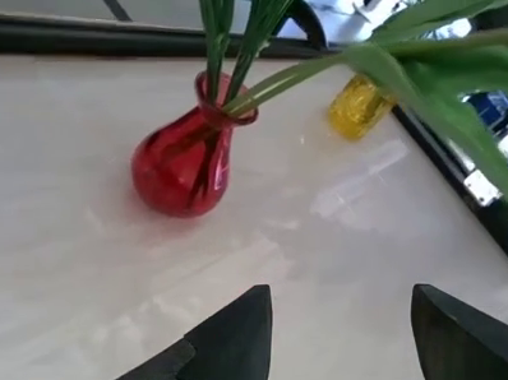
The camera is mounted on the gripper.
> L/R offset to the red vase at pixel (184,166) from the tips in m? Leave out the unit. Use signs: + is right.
-0.092
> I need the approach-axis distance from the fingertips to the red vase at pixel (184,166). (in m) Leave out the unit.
0.184
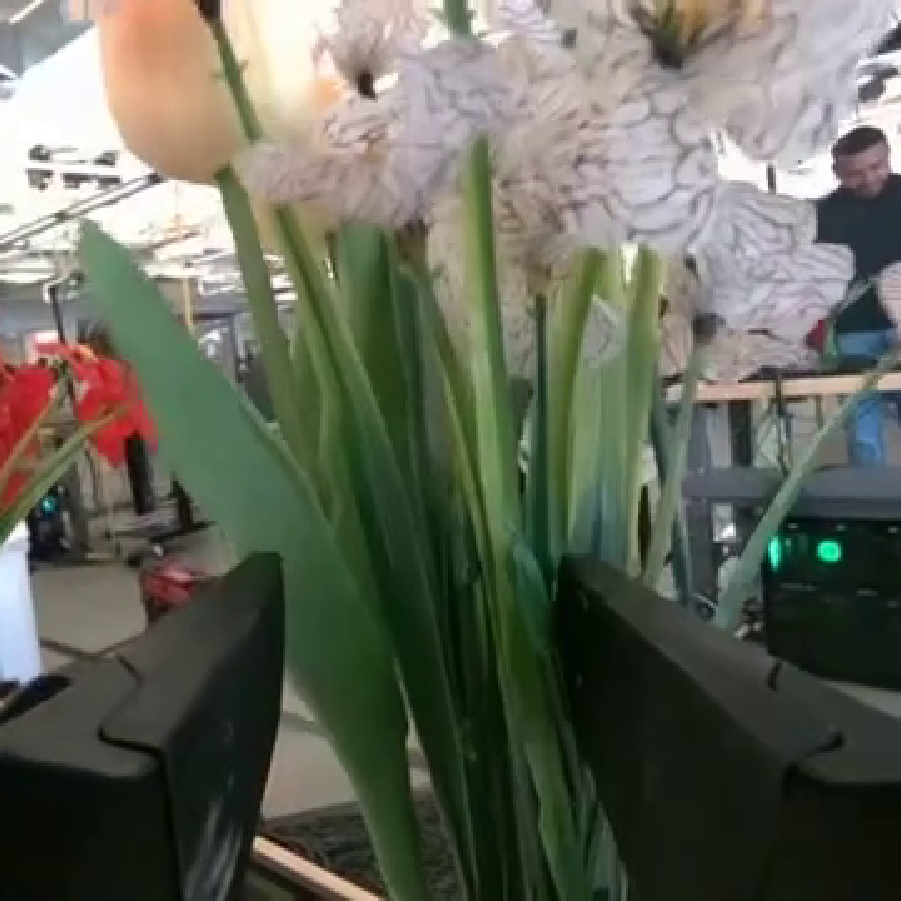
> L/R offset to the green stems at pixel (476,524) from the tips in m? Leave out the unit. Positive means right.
0.007
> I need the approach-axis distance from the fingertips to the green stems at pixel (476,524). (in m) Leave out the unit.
0.005
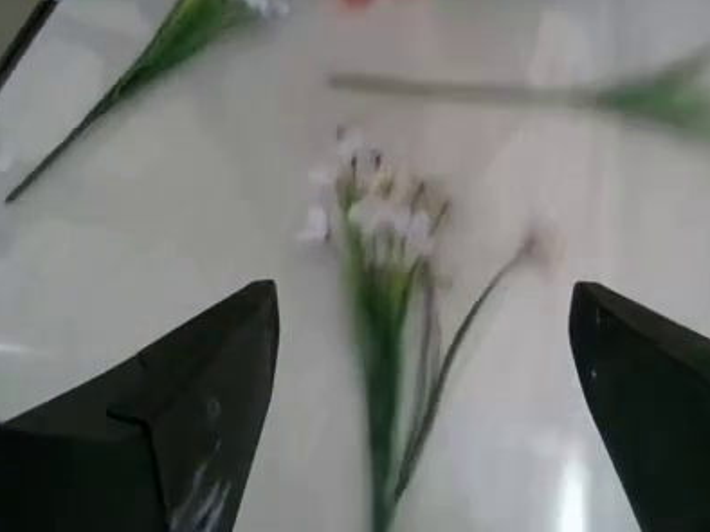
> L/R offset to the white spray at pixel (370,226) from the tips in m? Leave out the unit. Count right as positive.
-0.013
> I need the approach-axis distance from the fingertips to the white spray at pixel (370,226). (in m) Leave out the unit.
0.205
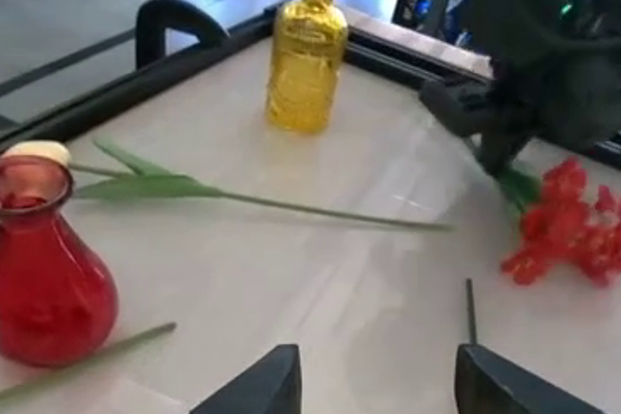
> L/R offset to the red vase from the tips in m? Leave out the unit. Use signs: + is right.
-0.149
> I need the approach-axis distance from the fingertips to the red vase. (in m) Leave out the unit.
0.146
